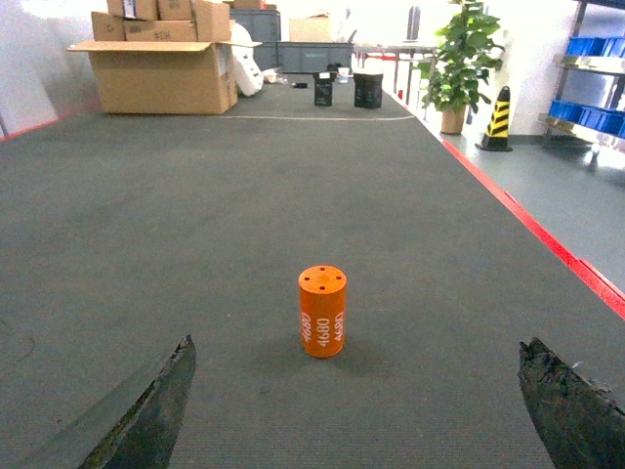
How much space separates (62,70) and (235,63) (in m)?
0.68

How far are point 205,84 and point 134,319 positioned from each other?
118.0cm

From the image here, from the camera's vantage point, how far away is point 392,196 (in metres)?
0.76

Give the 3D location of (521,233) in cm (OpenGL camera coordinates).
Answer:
(32.5, 1.7, -61.9)

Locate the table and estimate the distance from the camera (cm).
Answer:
(293, 195), 75.5 cm

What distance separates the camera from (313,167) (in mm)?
912

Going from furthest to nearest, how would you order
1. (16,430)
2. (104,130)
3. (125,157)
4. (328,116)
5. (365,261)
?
(328,116) → (104,130) → (125,157) → (365,261) → (16,430)

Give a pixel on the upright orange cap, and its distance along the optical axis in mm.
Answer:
(322, 311), 348 mm

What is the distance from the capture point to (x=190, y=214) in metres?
0.67

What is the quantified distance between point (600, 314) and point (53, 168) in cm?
105.8

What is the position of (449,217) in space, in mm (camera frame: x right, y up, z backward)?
(227, 45, -672)

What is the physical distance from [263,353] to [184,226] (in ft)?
1.08

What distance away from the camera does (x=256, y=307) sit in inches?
17.43

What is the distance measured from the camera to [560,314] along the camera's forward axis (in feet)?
1.43

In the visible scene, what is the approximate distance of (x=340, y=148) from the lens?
1054 millimetres

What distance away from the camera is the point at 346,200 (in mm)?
738

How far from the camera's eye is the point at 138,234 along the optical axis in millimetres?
603

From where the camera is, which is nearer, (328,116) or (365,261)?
(365,261)

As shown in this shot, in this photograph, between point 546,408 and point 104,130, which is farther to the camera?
point 104,130
